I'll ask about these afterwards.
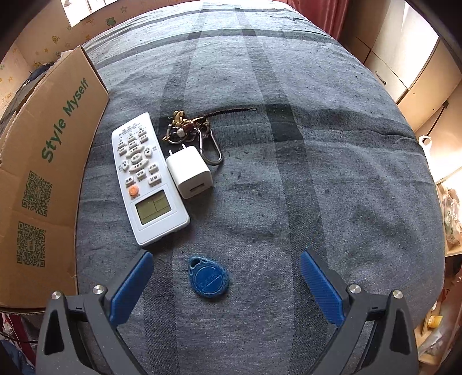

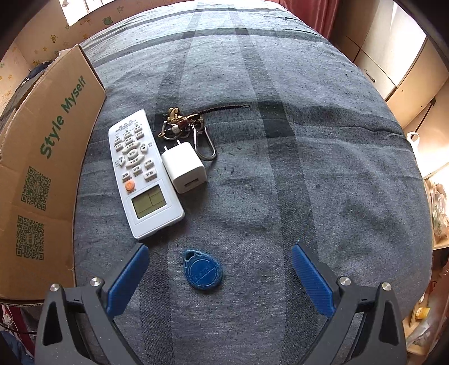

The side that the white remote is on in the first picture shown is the left.
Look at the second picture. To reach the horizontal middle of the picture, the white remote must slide right.
